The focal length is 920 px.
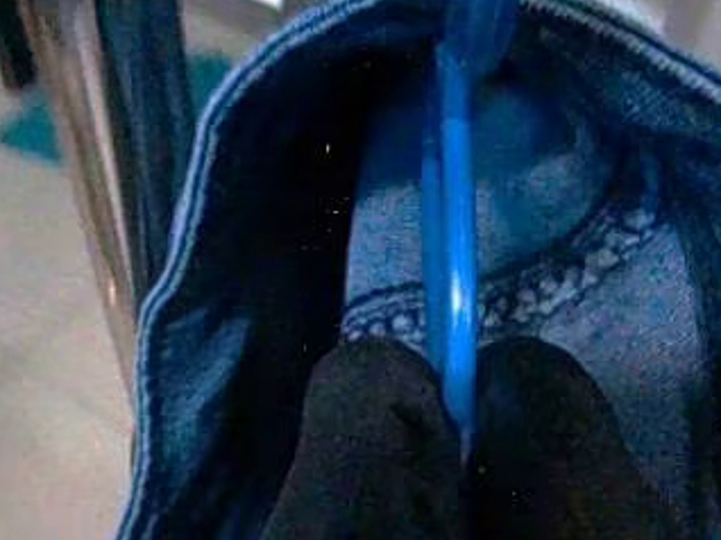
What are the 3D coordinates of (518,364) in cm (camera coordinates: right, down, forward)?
(1.4, 0.9, 8.3)

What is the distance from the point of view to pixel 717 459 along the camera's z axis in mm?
111

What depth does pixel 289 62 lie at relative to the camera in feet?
0.31

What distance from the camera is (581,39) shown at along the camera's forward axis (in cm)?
9.0

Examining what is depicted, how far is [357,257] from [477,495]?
0.04m

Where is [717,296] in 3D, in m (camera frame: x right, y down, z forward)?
(0.043, 0.003, 0.108)

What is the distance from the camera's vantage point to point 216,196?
4.47 inches

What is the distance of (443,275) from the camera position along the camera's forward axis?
0.09 m

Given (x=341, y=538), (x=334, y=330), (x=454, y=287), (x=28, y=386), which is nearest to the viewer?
(x=341, y=538)

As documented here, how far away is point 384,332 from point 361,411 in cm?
3.3

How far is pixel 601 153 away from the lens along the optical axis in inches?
4.39

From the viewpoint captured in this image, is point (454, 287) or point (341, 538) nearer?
point (341, 538)

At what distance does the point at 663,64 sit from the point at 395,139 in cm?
3.5

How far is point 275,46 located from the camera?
0.306ft

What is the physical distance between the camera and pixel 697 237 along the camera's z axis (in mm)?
108

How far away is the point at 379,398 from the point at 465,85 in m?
0.04

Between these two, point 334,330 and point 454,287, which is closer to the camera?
point 454,287

